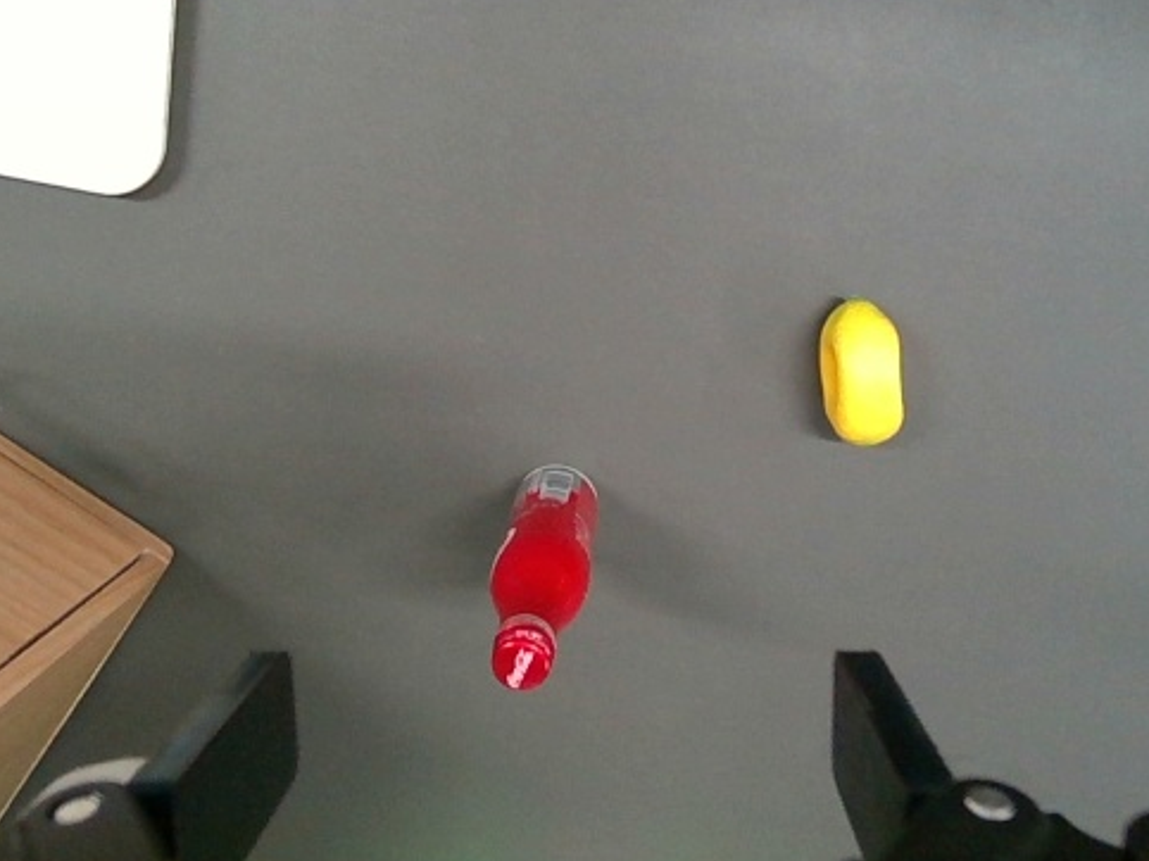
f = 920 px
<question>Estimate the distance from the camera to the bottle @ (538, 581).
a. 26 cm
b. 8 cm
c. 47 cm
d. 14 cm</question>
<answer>c</answer>
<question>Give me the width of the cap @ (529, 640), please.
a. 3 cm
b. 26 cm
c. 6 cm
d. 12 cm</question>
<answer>a</answer>
